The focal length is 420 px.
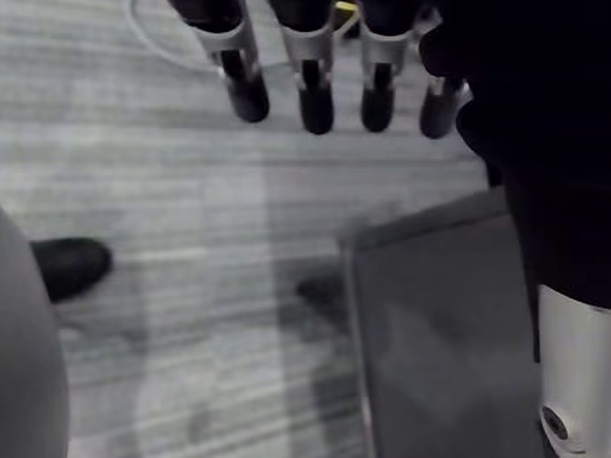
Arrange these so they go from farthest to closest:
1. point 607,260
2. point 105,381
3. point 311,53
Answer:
point 105,381 → point 311,53 → point 607,260

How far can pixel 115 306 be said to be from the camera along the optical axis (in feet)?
1.835

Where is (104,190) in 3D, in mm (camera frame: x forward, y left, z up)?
(579, 259, 51)

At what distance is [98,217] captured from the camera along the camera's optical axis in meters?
0.571

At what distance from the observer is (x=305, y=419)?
613mm

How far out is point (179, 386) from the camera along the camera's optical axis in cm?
56.9

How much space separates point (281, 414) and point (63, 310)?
30.6 cm

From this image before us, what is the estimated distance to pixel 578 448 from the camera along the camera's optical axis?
8.2 cm

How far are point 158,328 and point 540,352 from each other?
21.60 inches

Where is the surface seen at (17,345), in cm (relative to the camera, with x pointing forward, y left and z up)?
(18.7, 11.5, -4.7)

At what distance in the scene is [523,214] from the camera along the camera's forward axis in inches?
2.74

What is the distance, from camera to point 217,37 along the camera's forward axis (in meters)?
0.129

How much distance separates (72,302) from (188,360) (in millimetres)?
156

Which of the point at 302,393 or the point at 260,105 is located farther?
the point at 302,393

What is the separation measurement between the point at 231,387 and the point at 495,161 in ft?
1.903

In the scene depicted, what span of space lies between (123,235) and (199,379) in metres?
0.211

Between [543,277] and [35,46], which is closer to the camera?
[543,277]

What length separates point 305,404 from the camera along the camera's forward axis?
0.615 meters

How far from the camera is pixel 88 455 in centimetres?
52.7

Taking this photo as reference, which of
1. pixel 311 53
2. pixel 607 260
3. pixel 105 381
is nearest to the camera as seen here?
pixel 607 260

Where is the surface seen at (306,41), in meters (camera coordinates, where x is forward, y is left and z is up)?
(0.141, -0.001, 0.064)

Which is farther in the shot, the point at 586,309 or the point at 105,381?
the point at 105,381
